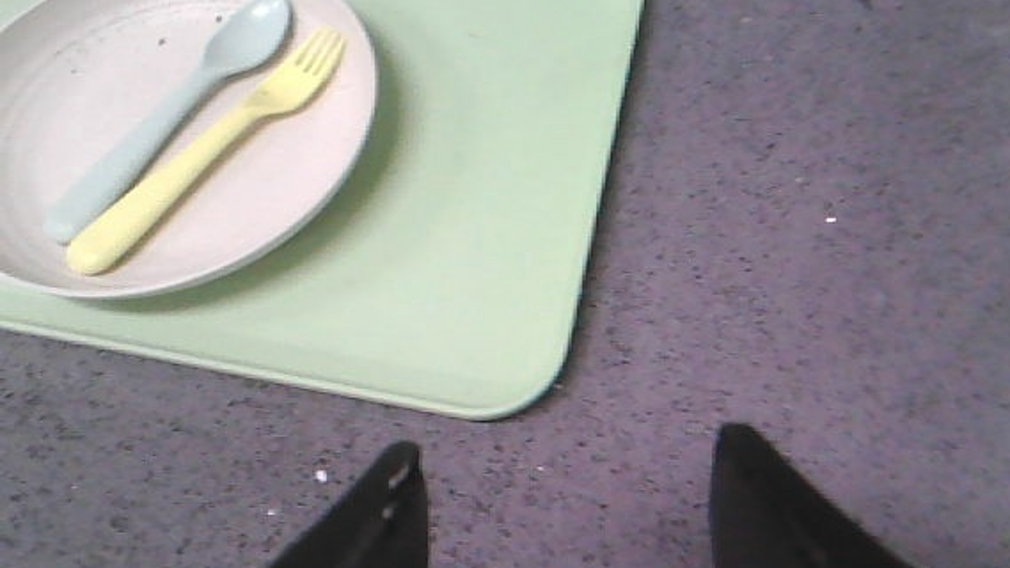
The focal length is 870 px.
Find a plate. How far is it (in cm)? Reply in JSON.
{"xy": [109, 45], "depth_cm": 44.3}
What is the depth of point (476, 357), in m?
0.352
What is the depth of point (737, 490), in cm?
9.8
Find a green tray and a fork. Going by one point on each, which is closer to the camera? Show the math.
Green tray: pixel (428, 297), depth ≈ 36.8 cm
Fork: pixel (302, 77), depth ≈ 42.3 cm
Comparison: 36.8 < 42.3
Closer to the camera: green tray
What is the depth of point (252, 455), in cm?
33.8
